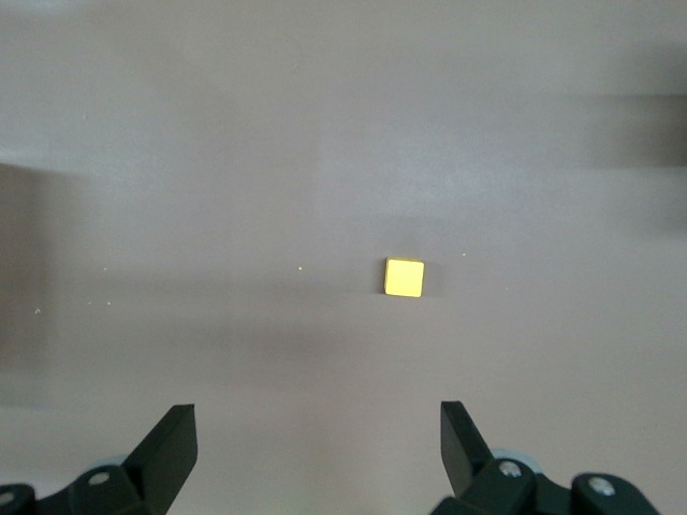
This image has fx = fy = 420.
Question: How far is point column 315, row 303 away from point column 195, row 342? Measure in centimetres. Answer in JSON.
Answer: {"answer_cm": 20.4}

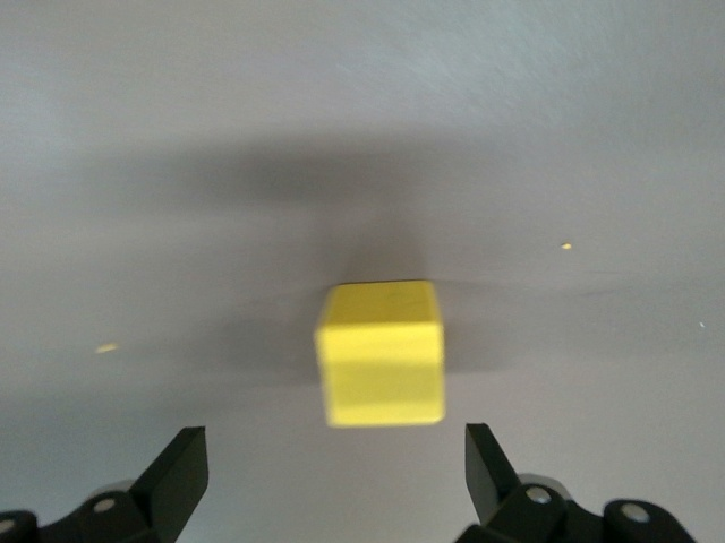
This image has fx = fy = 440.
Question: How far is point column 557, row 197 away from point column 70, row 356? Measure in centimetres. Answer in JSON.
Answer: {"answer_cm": 28.0}

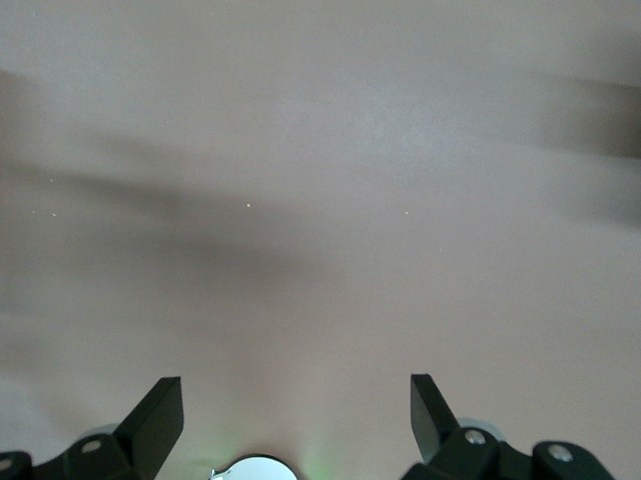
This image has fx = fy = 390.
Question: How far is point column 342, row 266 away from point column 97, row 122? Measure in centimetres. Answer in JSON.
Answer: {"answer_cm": 43.9}

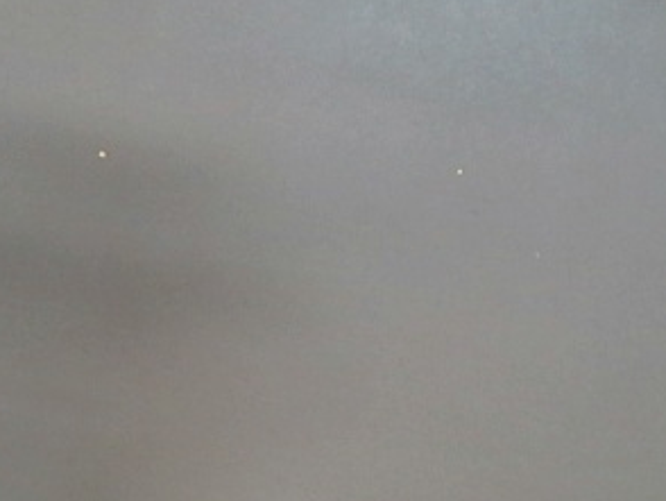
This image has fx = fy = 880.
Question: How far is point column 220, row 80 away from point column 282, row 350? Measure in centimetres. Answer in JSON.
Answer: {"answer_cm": 19.7}

